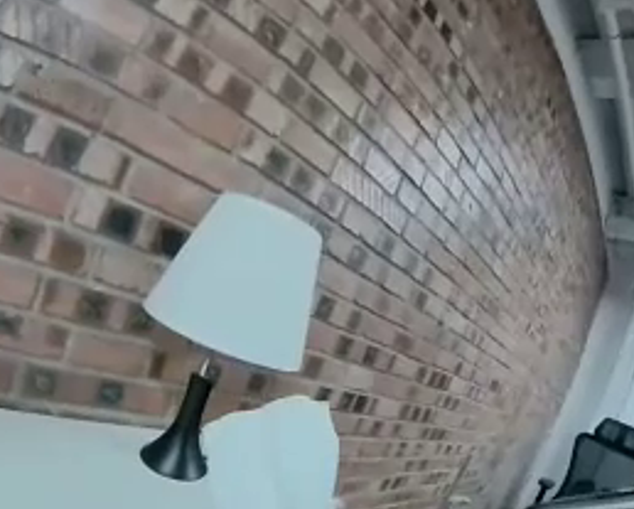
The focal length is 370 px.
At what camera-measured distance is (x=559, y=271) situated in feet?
5.55

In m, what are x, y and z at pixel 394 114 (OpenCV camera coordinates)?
(0.161, -0.296, 0.786)

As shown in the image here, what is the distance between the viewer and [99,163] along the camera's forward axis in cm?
44.9

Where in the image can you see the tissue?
(286, 456)

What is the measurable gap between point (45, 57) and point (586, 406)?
3413 mm

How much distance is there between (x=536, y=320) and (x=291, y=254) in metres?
1.60

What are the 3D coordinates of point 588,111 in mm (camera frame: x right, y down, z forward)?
(1373, -791, 1719)

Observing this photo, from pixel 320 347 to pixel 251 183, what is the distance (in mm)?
351

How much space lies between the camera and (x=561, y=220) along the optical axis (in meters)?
1.59

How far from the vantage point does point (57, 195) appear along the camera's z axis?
1.371ft

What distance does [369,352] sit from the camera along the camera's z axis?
2.754 ft

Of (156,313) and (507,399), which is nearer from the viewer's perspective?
(156,313)

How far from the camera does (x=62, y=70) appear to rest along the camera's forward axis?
15.95 inches

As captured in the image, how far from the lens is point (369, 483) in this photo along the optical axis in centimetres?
93.4

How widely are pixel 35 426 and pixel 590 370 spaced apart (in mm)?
3353

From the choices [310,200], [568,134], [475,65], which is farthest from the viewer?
[568,134]

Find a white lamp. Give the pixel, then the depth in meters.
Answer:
(229, 296), 0.386 meters

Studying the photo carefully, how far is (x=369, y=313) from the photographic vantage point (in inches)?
32.25

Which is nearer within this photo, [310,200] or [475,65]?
[310,200]
